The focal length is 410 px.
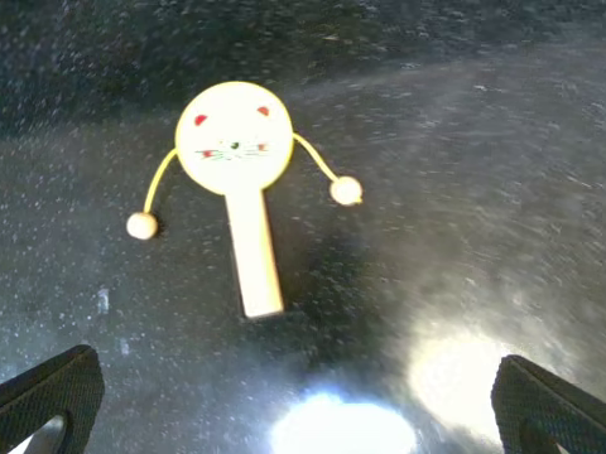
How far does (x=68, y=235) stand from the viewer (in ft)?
0.611

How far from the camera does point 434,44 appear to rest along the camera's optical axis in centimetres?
18.4

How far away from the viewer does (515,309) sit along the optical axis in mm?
174

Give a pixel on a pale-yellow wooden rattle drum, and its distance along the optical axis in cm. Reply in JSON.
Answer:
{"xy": [236, 189], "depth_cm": 16.7}

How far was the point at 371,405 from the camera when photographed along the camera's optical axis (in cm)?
17.3

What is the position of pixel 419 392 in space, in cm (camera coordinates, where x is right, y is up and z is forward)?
(4.9, -6.9, 17.2)

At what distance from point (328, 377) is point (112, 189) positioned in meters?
0.127

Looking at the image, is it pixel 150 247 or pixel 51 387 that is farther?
pixel 150 247

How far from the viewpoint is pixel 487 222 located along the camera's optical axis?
0.177 metres

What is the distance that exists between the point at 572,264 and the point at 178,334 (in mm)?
171

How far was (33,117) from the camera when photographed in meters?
0.191

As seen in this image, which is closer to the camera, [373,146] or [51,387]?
[51,387]

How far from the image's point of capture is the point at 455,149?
0.180 metres

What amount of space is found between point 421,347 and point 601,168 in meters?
0.108

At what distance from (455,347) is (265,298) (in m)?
0.082

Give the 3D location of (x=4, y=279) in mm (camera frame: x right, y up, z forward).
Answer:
(-138, -24, 187)

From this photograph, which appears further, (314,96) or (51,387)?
(314,96)

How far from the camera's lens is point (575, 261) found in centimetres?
17.4
